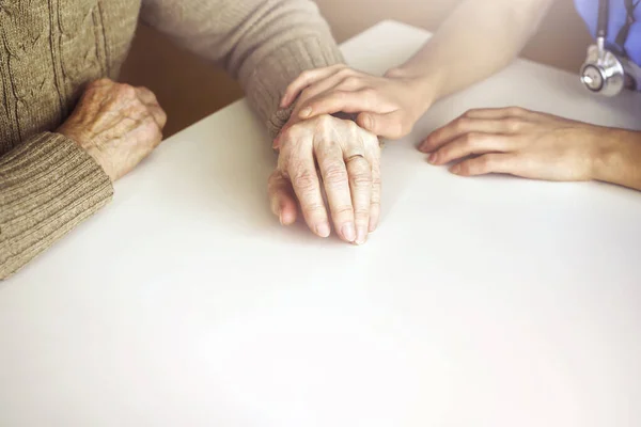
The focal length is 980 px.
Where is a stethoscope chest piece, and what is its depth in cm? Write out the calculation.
Position in the image: (604, 72)
Edges: (588, 49), (619, 93)
Apparent size = √((619 - 588)² + (93 - 49)²) = 54 px
Physical size ≈ 5.2 cm
Depth = focal length × physical size / apparent size = 980 × 5.2 / 54 = 94.4 cm
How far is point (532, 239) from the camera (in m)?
0.821
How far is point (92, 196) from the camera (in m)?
0.837
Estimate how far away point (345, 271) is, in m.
0.795
